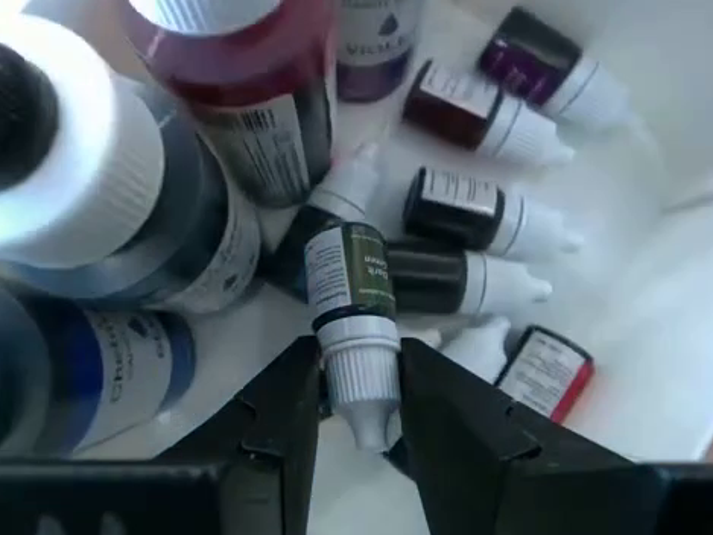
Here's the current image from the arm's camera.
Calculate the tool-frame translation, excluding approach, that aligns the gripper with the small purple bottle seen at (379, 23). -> The alignment correction needed for the small purple bottle seen at (379, 23) in the end effector's frame is 0.003 m right and 0.072 m up.
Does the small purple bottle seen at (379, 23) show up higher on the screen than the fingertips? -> Yes.
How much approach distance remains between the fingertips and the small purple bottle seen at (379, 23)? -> For the fingertips to be even with the small purple bottle seen at (379, 23), the arm must advance 0.030 m.
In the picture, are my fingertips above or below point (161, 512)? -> The fingertips appear above point (161, 512) in the picture.
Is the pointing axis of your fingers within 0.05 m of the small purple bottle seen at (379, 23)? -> no
